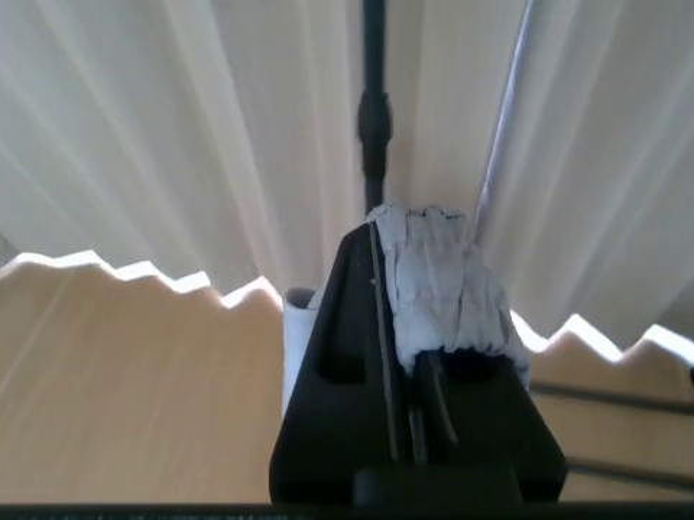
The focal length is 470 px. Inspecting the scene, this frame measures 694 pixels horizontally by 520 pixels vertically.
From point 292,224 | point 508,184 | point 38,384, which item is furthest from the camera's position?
point 38,384

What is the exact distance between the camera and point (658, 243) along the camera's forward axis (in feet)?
2.713

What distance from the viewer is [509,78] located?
0.607 metres

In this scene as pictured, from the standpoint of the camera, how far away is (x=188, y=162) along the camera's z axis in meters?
0.903

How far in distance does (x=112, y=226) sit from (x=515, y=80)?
982 millimetres

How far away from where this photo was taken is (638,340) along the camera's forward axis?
1.051 metres

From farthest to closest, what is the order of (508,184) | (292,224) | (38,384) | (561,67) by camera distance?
1. (38,384)
2. (292,224)
3. (508,184)
4. (561,67)

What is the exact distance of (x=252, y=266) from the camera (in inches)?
47.52

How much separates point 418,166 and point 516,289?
1.363 feet

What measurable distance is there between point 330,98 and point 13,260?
1233mm

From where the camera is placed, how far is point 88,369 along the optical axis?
120.6cm

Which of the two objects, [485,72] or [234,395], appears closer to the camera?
[485,72]

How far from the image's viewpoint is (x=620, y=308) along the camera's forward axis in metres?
1.001

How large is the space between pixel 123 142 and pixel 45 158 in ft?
0.811

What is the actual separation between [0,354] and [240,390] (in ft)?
2.212

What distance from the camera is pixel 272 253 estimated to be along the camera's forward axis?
1099mm

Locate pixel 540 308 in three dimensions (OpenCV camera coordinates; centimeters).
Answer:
(43.4, 10.8, 106.0)

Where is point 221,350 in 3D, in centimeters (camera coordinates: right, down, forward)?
(-31.8, 22.8, 120.1)

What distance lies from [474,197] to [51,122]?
0.790m

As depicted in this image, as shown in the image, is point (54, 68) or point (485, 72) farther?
point (54, 68)

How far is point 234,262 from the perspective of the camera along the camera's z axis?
46.74 inches

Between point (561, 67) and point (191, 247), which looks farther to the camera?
point (191, 247)

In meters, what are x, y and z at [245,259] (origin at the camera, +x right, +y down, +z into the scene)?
(-0.255, -0.003, 1.184)
